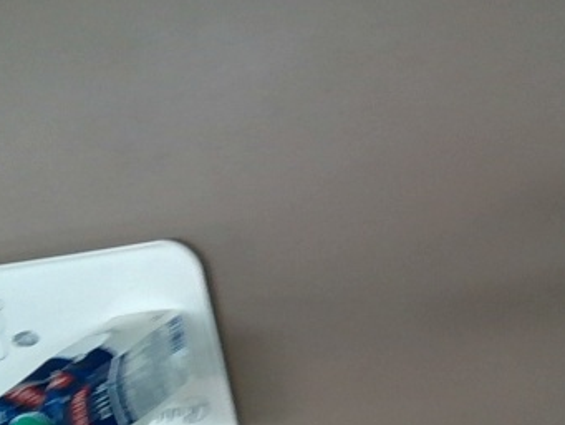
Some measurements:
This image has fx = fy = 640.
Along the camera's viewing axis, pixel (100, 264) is 0.622 metres out.
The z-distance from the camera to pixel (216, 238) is 0.590 metres.
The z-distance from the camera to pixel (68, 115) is 0.603 metres.
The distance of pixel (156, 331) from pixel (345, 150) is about 0.227 metres.
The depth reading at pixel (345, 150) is 0.545 metres.
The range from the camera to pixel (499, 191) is 0.517 metres.
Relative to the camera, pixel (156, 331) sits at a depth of 0.571 metres.
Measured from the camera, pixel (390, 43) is 0.520 metres away.
